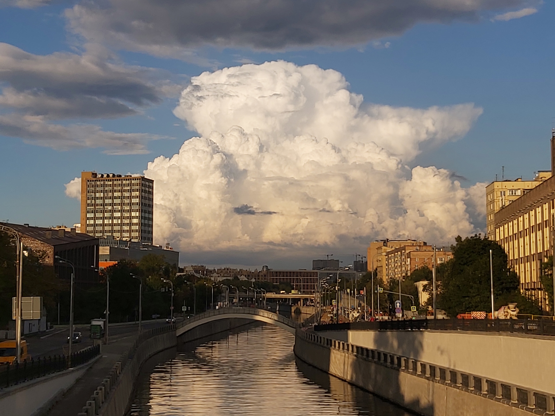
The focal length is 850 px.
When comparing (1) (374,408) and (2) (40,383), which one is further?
(1) (374,408)

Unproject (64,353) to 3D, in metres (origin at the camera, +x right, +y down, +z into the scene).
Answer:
(-18.23, 12.46, 72.69)

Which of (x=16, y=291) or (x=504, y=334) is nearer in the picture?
(x=504, y=334)

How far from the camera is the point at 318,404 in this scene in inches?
2437

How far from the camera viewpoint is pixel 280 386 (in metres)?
76.1

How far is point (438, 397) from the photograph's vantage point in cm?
4597

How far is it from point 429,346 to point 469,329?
1049cm

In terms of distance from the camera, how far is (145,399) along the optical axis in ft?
212

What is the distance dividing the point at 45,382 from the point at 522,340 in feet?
75.5

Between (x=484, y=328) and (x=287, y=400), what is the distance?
793 inches

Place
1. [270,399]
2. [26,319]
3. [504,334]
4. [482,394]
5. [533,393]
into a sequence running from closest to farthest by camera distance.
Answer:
[533,393], [482,394], [504,334], [26,319], [270,399]

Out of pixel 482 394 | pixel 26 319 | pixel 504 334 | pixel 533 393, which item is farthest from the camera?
pixel 26 319

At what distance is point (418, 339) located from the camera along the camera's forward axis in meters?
67.0

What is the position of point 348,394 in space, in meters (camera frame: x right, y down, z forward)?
(5.71, 14.96, 68.25)

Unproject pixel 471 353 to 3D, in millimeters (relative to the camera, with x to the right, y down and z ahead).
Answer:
(12011, 9015, 52500)

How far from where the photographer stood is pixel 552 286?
76.1 m

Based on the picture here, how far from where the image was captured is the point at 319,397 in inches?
2625

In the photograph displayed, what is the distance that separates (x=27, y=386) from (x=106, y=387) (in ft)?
31.5

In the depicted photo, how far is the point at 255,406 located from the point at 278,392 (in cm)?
986

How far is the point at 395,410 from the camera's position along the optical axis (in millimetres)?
55594

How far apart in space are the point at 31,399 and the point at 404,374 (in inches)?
1126

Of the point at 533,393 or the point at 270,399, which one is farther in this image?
the point at 270,399

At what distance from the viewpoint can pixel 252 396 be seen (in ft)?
225
